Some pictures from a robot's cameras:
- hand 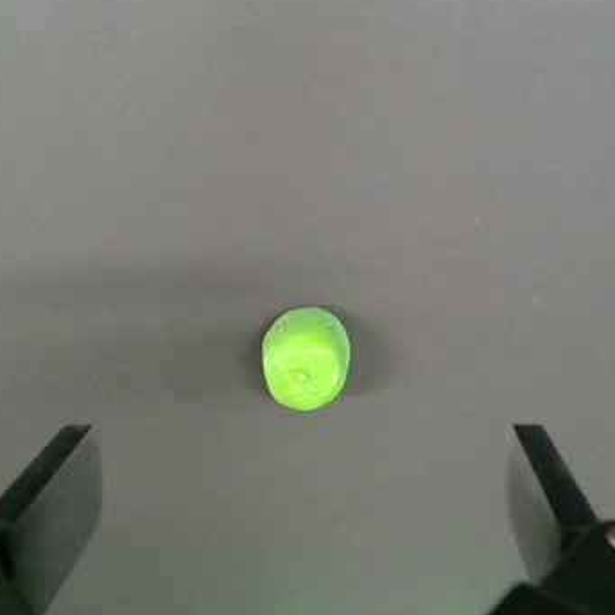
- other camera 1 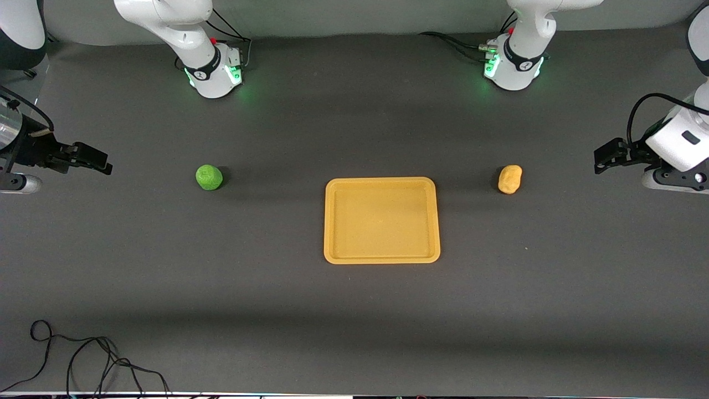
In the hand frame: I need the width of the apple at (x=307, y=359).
Approx. 7.2 cm.
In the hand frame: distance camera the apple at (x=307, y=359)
Approx. 53.4 cm.
